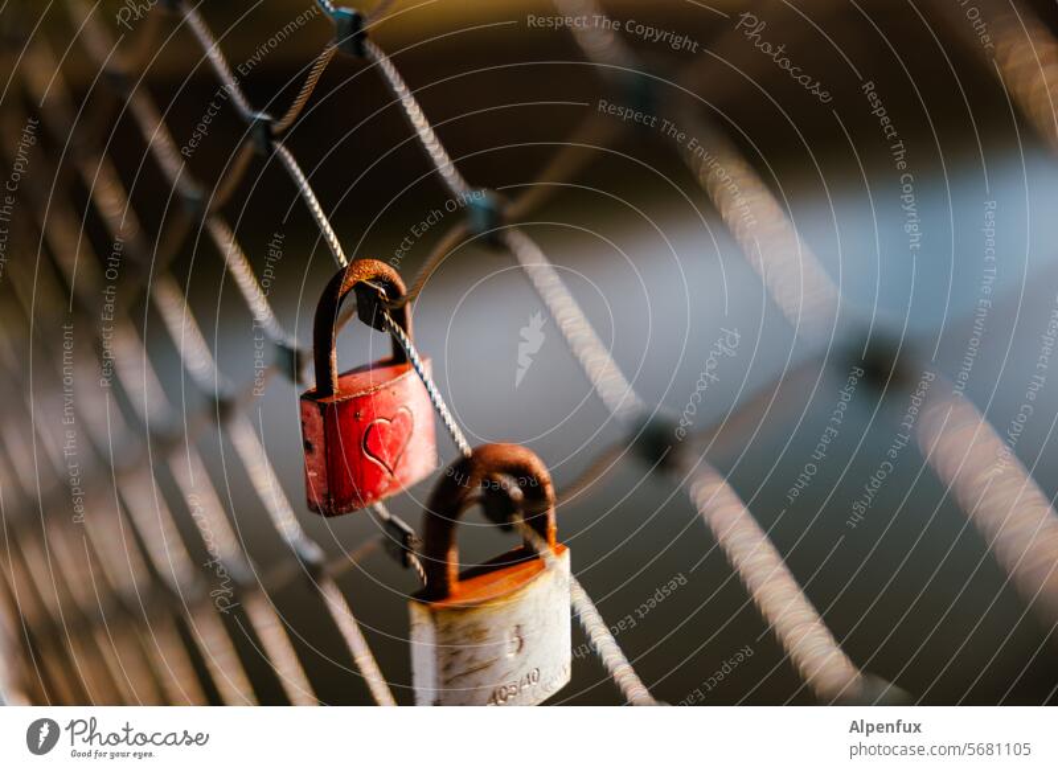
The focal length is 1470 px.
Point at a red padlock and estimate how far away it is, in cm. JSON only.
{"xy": [364, 405], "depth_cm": 34.9}
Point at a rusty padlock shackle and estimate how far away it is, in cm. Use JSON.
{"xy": [466, 495], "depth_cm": 32.0}
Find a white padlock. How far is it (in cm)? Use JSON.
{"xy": [492, 598], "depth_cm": 32.6}
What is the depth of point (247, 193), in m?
0.45
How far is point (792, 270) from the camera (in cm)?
37.8
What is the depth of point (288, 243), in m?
0.44
